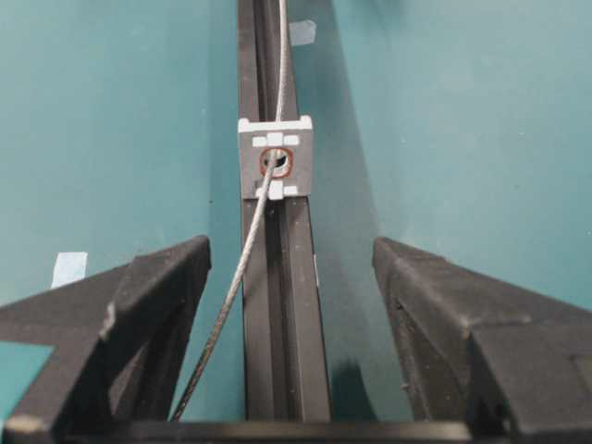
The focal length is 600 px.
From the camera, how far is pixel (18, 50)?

Roughly 10 inches.

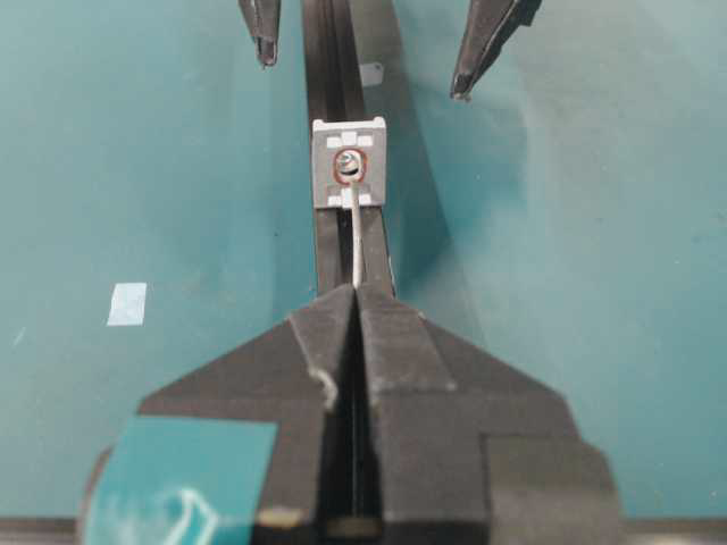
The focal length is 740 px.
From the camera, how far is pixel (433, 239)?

Roughly 10 inches.

